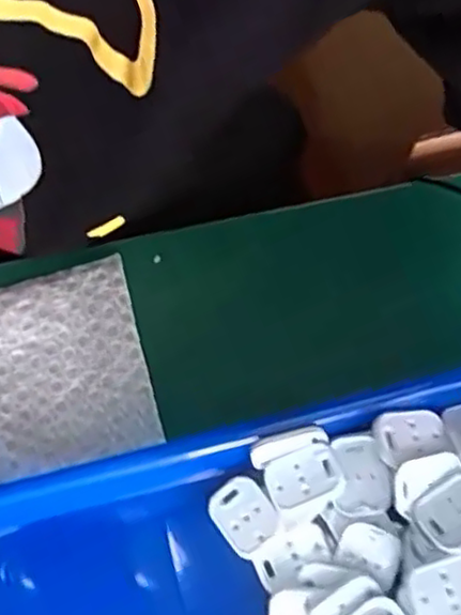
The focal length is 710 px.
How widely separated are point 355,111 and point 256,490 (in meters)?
0.283

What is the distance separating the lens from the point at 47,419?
39.9 centimetres

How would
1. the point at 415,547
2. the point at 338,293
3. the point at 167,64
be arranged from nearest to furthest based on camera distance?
the point at 167,64
the point at 415,547
the point at 338,293

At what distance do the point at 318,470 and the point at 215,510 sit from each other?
5.8cm

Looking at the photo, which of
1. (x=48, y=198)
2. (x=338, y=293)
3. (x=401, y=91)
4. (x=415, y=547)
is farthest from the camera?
(x=401, y=91)

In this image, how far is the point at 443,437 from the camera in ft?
1.191

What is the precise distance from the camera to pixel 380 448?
0.357 metres

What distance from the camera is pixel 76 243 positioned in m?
0.422

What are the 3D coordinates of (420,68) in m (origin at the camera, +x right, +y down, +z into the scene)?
(0.123, -0.153, 0.463)

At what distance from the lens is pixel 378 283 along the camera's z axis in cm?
42.2

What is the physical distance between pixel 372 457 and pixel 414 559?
54 mm

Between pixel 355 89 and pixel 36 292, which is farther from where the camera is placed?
pixel 355 89

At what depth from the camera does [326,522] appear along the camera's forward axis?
36.1cm

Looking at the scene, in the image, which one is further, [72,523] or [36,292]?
[36,292]

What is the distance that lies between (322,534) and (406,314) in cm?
13.6

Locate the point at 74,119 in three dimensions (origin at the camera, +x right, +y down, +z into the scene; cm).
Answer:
(-7.9, -9.5, 36.1)

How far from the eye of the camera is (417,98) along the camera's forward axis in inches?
18.56

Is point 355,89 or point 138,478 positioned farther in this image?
point 355,89

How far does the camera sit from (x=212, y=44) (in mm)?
288

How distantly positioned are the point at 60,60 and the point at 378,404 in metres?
0.229

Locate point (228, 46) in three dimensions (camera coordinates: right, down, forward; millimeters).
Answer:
(-1, -104, 288)

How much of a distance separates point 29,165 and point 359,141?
23.8cm

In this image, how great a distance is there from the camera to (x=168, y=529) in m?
0.372
